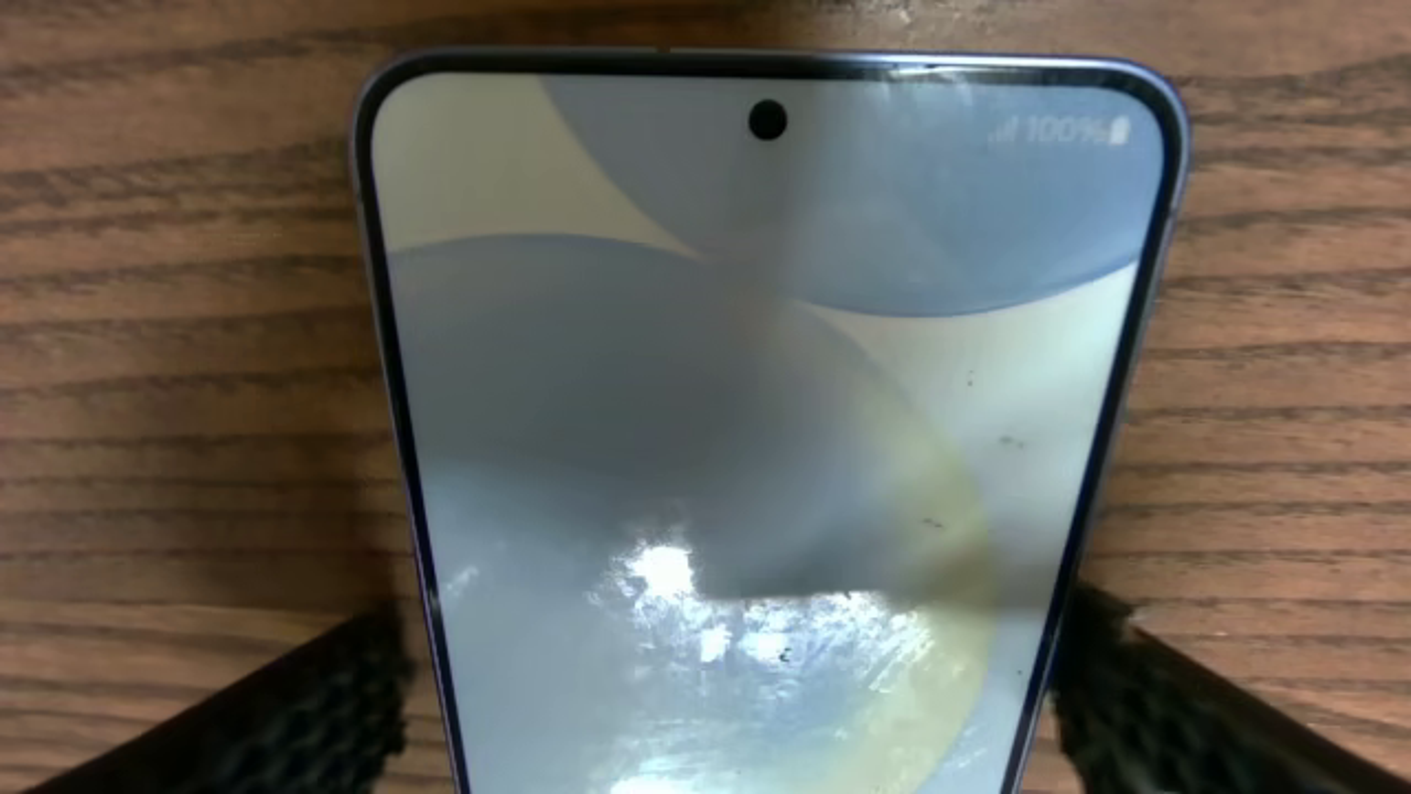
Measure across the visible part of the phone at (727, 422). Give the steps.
Real size ~ 7.9 cm
Endpoints: (395, 422), (1116, 422)
Size in the image = 1116 - 395 = 721 px
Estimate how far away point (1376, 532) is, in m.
0.09
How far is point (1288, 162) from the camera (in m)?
0.07
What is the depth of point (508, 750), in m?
0.10
